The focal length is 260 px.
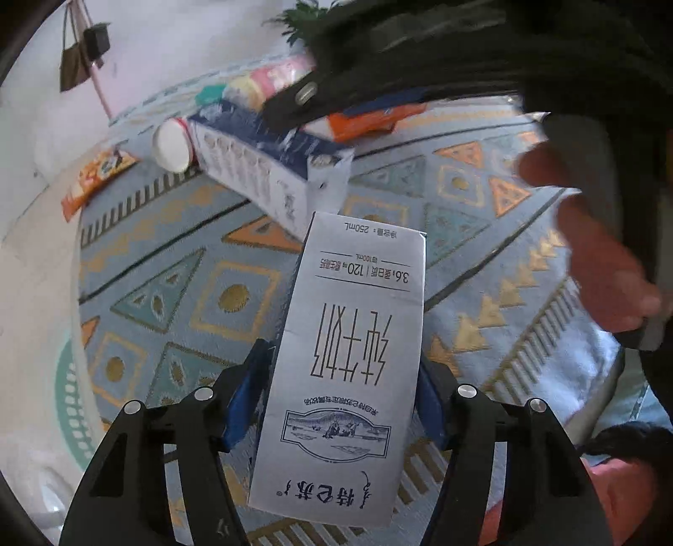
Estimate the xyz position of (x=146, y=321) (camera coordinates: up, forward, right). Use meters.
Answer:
(-0.028, 0.130, -0.120)

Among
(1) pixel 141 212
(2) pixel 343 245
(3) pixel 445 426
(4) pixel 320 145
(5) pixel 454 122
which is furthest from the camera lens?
(5) pixel 454 122

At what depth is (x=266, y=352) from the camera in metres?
0.102

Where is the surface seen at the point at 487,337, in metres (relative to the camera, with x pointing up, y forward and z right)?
(-0.037, 0.138, 0.093)

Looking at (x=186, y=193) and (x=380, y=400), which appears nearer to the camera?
(x=380, y=400)

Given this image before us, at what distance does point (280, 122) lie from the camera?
0.085 m

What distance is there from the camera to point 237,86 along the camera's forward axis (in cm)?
18.3

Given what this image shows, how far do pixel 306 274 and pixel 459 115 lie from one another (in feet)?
1.061

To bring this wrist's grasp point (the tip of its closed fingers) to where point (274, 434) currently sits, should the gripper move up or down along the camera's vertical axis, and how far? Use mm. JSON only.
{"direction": "down", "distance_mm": 19}

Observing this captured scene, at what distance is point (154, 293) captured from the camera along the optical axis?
0.138 meters

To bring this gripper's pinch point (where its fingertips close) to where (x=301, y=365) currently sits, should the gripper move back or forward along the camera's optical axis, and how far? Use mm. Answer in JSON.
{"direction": "back", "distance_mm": 43}

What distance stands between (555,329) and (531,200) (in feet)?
0.460

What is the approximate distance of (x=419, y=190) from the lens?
191 millimetres

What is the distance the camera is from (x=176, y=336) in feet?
0.421

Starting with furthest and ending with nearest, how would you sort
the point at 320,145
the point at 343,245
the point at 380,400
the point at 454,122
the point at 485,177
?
the point at 454,122 > the point at 485,177 > the point at 320,145 > the point at 343,245 > the point at 380,400

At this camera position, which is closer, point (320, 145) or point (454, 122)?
point (320, 145)

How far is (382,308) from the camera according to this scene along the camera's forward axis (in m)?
0.099

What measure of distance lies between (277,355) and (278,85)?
25.1cm

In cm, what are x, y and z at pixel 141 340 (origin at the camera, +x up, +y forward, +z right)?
(-3.9, 12.4, -12.1)

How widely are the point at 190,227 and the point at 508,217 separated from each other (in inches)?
10.13

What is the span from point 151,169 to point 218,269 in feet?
0.514

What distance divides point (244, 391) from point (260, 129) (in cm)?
14.4

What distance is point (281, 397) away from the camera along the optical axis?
0.270 ft

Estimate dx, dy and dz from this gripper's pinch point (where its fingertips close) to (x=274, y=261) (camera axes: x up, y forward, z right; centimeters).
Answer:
(4.4, 2.4, -3.8)

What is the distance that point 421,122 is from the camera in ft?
0.806

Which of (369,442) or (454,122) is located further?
(454,122)

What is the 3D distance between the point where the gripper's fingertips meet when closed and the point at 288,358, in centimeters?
4.5
